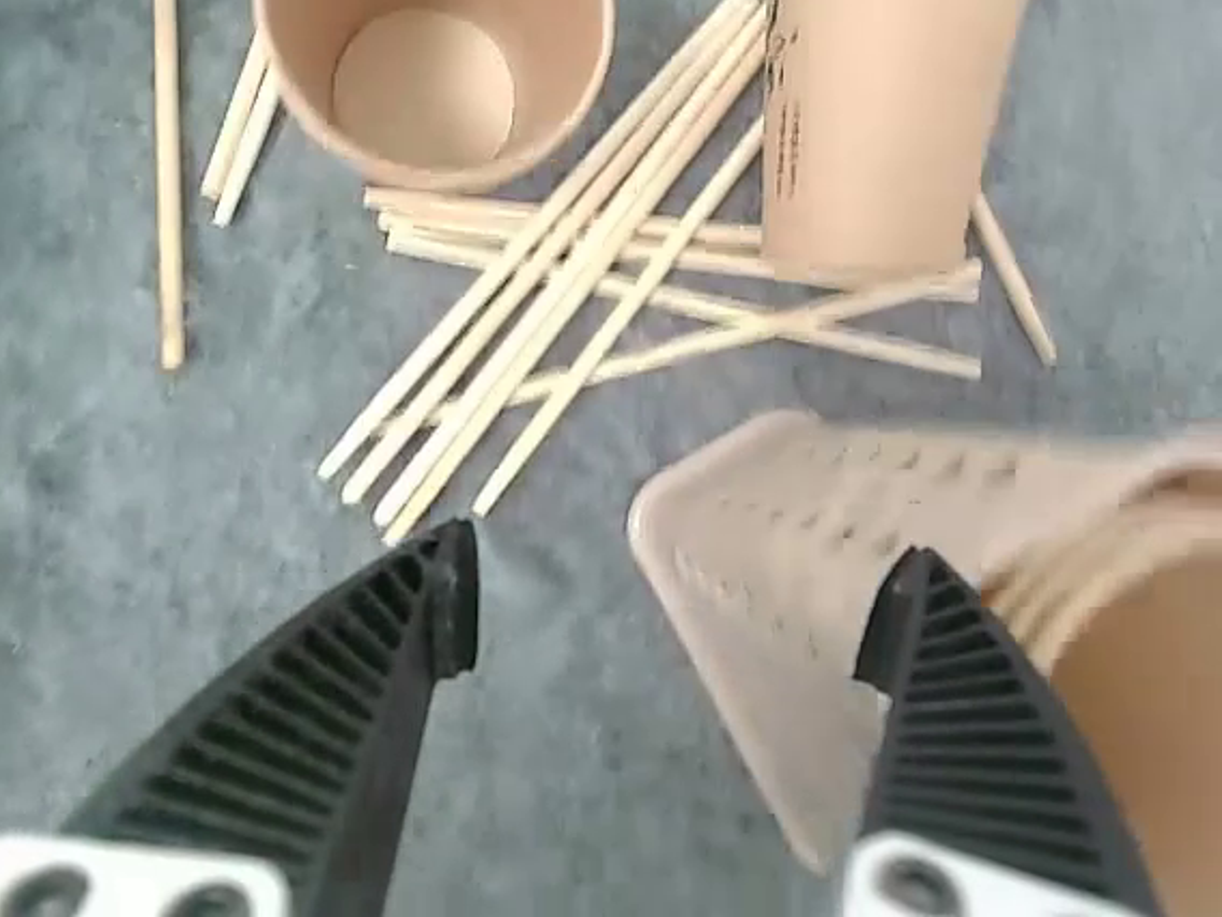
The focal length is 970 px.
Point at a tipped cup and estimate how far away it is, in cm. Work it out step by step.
Location: (898, 89)
Edge pixels: (766, 87), (1000, 91)
Size in pixels = sqrt((1000 - 766)^2 + (91 - 87)^2) = 234 px
True size: about 5.8 cm
Depth = focal length * true size / size in pixels = 970 * 5.8 / 234 = 24.0 cm
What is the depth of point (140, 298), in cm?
27.4
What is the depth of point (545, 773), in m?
0.30
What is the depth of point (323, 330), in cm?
28.2
